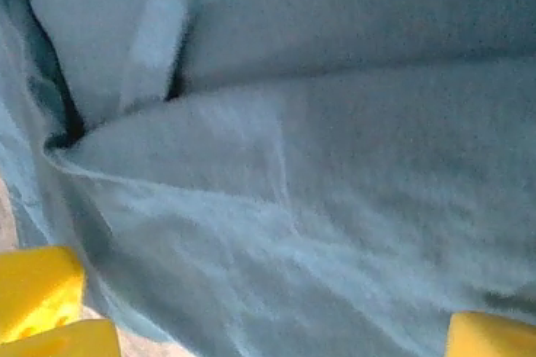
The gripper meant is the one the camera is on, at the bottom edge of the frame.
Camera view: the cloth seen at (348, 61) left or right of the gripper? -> right
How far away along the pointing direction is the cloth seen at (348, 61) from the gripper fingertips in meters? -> 0.029
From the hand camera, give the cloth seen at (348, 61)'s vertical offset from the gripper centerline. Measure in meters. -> 0.039 up
